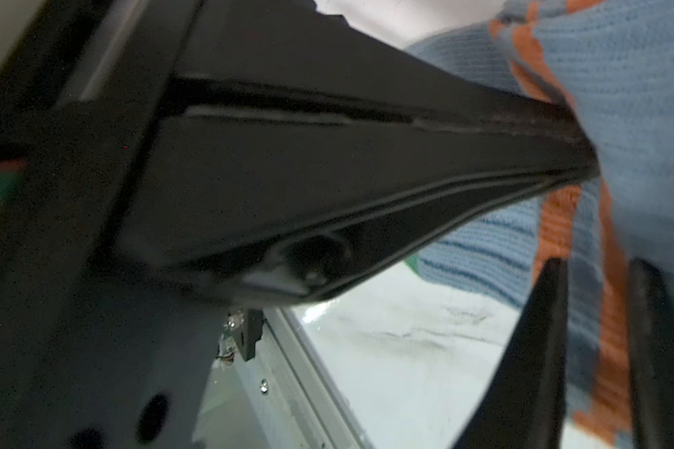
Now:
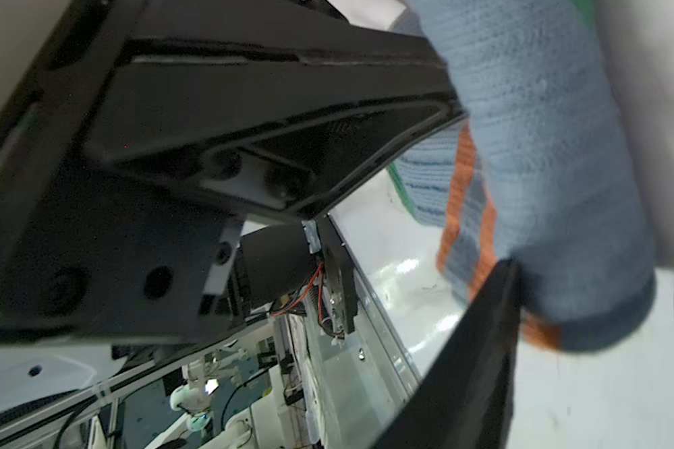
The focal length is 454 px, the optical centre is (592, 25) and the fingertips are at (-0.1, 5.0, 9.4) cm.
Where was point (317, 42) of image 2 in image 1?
[424, 98]
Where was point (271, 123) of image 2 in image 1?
[375, 205]
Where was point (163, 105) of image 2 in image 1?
[235, 181]
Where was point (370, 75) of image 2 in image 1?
[493, 146]
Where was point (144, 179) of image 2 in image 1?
[179, 280]
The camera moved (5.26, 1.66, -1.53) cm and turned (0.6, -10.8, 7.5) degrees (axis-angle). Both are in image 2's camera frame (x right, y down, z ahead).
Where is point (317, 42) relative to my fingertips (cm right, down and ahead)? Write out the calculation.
In image 1: (424, 98)
Lens distortion: small
With the camera's turn undone = (424, 98) rotated by (-0.6, 10.8, -7.5) degrees = (526, 114)
Parallax in x = 526 - 317 = 209 px
Pixels from centre = 526 - 592 = -66 px
Depth = (focal length * move right - pixels from centre * move ahead) / parallax = (454 * 5.26 - (-66) * (-1.53)) / 209 = (2388.04 - 100.98) / 209 = 2287.06 / 209 = 10.9 cm
Right of the camera = (x - centre x) * depth / focal length = (317 - 592) * 10.9 / 454 = -6.6 cm
Down from the camera = (y - centre y) * depth / focal length = (42 - 25) * 10.9 / 454 = 0.4 cm
Offset = (right, down, depth) - fingertips = (-6.6, 0.4, 10.9) - (-0.1, 5.0, 9.4) = (-6.5, -4.6, 1.5) cm
If I closed now, would that point be between the fingertips? no
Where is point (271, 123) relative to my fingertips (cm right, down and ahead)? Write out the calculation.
In image 1: (375, 205)
Lens distortion: small
With the camera's turn undone = (375, 205) rotated by (-0.6, 10.8, -7.5) degrees = (495, 219)
Parallax in x = 495 - 271 = 224 px
Pixels from centre = 495 - 592 = -97 px
Depth = (focal length * move right - pixels from centre * move ahead) / parallax = (454 * 5.26 - (-97) * (-1.53)) / 224 = (2388.04 - 148.41) / 224 = 2239.63 / 224 = 10.0 cm
Right of the camera: about -7.1 cm
Down from the camera: about 2.0 cm
Offset = (right, down, depth) - fingertips = (-7.1, 2.0, 10.0) - (-0.1, 5.0, 9.4) = (-7.0, -3.0, 0.6) cm
If I closed now, would that point be between the fingertips? no
